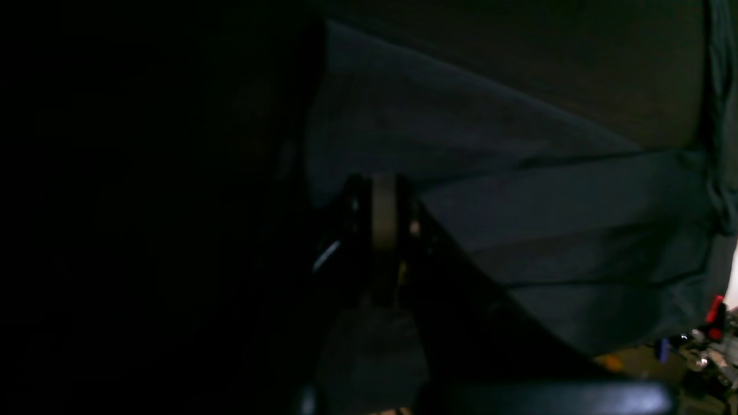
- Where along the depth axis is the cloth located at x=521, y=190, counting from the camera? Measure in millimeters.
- Around 230mm.
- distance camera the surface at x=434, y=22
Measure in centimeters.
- Depth: 17.1cm.
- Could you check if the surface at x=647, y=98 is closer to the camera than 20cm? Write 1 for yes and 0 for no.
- 0
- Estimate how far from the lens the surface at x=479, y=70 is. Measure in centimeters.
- Approximately 19.0cm.
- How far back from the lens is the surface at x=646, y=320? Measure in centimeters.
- Looks like 36.3cm.
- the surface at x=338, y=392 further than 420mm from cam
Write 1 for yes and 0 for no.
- 0
